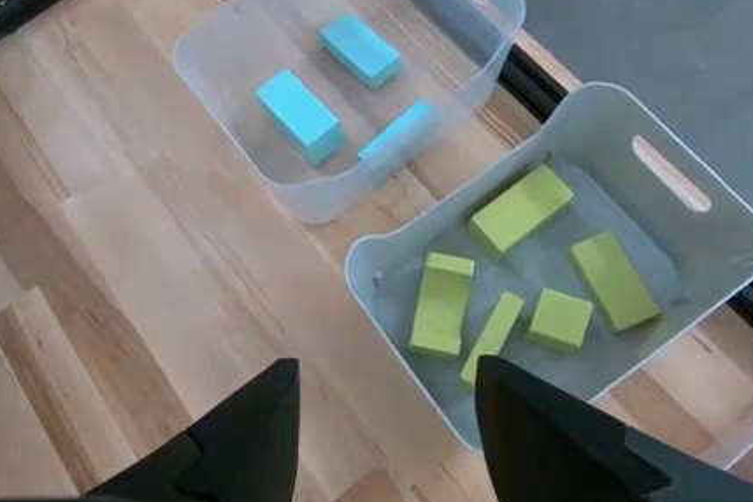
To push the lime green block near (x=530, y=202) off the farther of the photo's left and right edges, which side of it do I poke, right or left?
Right.

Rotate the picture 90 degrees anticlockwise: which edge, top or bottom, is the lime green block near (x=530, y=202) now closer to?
Top.

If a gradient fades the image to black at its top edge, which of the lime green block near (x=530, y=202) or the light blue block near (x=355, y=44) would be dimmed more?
The light blue block.

